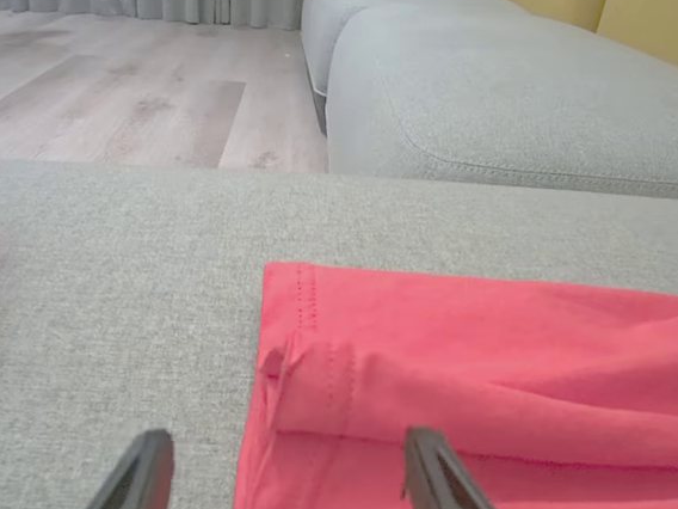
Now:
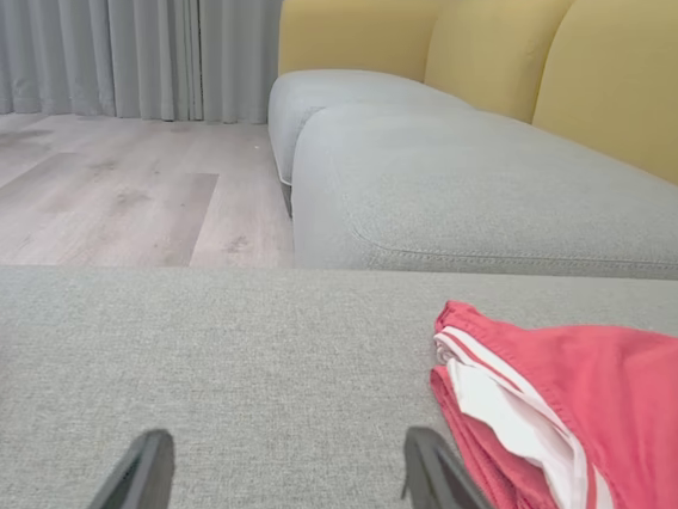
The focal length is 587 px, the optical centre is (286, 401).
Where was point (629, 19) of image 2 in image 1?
out of view
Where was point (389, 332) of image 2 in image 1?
[475, 249]
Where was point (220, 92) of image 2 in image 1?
out of view
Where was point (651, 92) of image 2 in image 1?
out of view
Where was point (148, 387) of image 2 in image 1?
[185, 303]
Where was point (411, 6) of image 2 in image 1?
out of view
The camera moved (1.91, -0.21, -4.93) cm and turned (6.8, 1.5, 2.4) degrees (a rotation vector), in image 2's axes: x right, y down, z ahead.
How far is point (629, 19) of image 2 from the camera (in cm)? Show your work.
Match in image 1: out of view, so can't triangulate
Estimated depth: about 110.9 cm
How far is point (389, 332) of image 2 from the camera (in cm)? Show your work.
Match in image 1: (475, 249)
Lens distortion: small
With the camera's turn undone = (475, 249) rotated by (-6.8, -1.5, -2.4) degrees = (449, 315)
Disparity in x = 449 - 389 = 60 px
Pixels from centre = 449 - 286 = 163 px
Depth = (focal length * move right - pixels from centre * move ahead) / disparity = (587 * 1.91 - 163 * (-4.93)) / 60 = (1121.17 - (-803.59)) / 60 = 1924.76 / 60 = 32.1 cm
